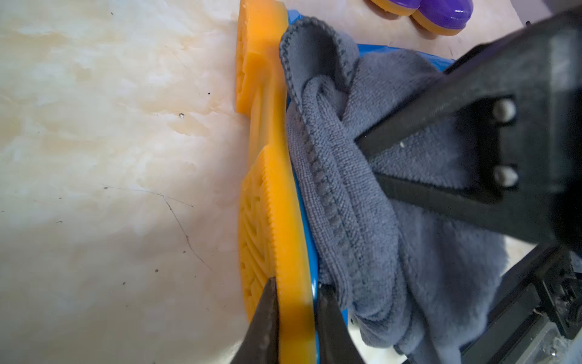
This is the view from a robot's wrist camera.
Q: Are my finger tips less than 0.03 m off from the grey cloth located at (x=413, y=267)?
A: No
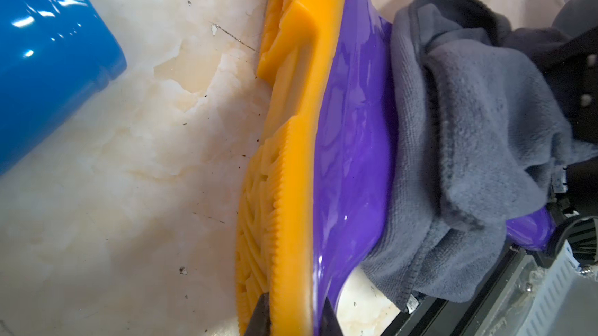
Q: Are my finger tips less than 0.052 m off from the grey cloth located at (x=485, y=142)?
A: No
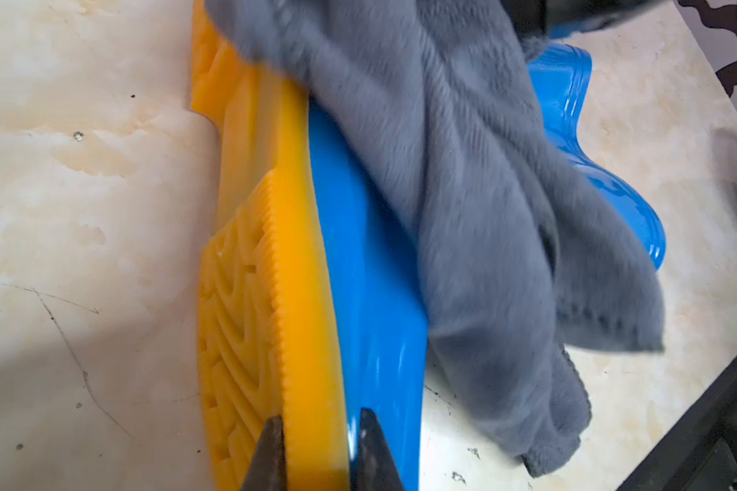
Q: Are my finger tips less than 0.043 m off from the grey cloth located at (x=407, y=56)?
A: No
